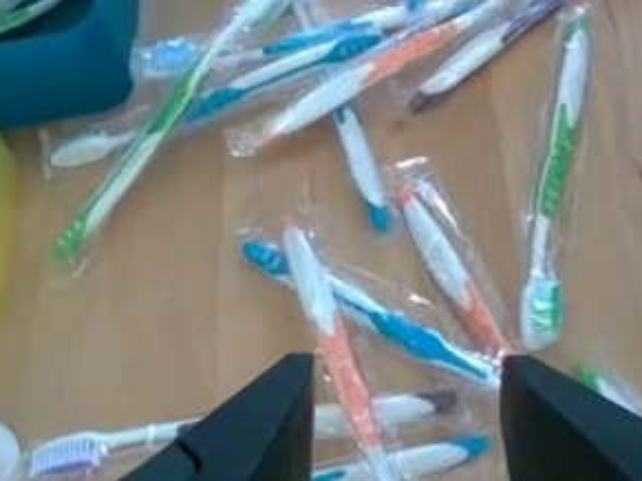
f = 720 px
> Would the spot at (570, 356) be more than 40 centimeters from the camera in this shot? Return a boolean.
False
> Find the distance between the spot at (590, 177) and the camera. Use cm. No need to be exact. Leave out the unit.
34
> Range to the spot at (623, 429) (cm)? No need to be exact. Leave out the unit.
8
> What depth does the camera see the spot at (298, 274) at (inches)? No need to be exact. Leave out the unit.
13
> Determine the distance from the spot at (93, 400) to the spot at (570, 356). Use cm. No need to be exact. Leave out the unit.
21
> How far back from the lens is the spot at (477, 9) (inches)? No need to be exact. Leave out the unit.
15
